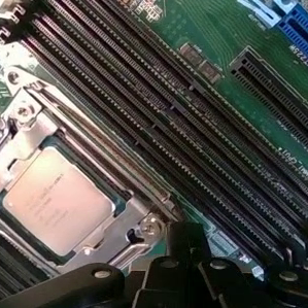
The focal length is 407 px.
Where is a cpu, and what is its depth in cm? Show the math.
Position in the image: (54, 202)
Edges: (19, 170), (90, 235)
Size in the image = √((90 − 19)² + (235 − 170)²) = 96 px
Actual size ≈ 4.1 cm
Distance from the camera = focal length × actual size / size in the image = 407 × 4.1 / 96 = 17.4 cm
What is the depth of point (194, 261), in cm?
12.1
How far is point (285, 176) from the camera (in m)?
0.148
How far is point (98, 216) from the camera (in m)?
0.170
